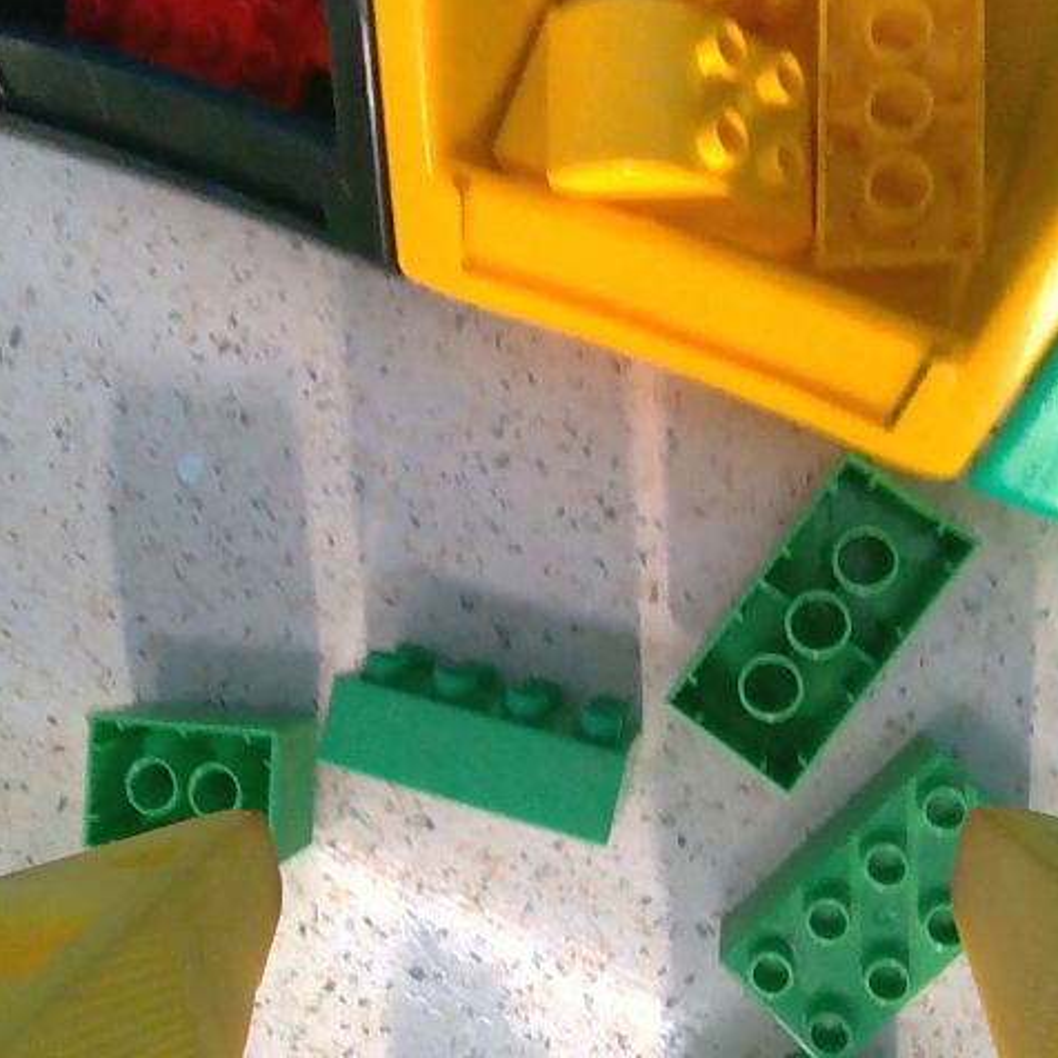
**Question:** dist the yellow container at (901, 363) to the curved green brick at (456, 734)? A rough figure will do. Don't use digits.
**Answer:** one hundred eleven millimetres

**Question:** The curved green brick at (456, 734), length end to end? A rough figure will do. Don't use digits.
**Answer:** sixty-two millimetres

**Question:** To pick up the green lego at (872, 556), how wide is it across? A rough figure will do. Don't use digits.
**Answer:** thirty-one millimetres

